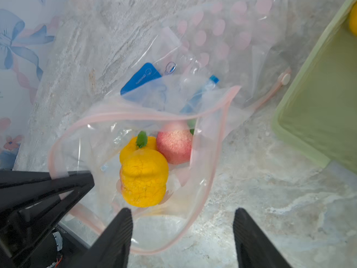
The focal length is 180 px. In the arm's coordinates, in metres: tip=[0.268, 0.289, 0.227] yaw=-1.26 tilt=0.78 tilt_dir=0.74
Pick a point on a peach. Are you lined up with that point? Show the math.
Peach: at (174, 145)
Spot straight below the gripper: (236, 180)
Gap right in the picture ≈ -0.072 m
Gap up in the picture ≈ 0.046 m
Picture right, in the arm's axes = (cos(yaw), sin(yaw)) = (cos(-1.26), sin(-1.26)) = (0.306, -0.952)
Picture up, in the arm's axes = (-sin(yaw), cos(yaw)) = (0.952, 0.306)
Move = gap right × picture right + gap up × picture up = -0.072 × (0.306, -0.952) + 0.046 × (0.952, 0.306) = (0.022, 0.083) m
Goal = tip + move = (0.268, 0.289) + (0.022, 0.083) = (0.290, 0.372) m
Distance to move = √(0.022² + 0.083²) = 0.086 m
Lined up (within 0.02 m)? 0.086 ≥ 0.02, so no
